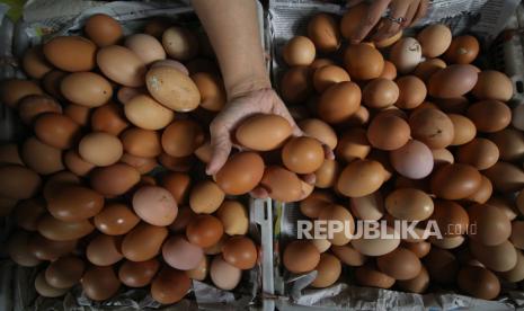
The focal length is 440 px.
Need depth of the brown egg at pixel <264, 126> from the camera. Give it in cm.
=> About 43.6 cm from the camera.
how long is the brown egg at pixel <264, 126>
Give it in cm.
=> About 5.6 cm.
the brown egg at pixel <264, 126> how wide
Give it in cm.
=> My estimate is 3.6 cm.
